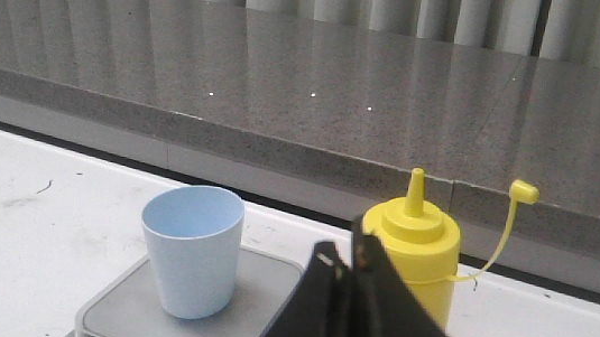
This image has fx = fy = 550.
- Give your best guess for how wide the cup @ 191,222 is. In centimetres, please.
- 6.4 centimetres
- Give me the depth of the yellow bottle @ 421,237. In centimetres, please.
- 32.5 centimetres
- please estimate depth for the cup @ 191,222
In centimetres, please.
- 44.5 centimetres
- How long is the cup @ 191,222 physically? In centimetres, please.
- 10.1 centimetres
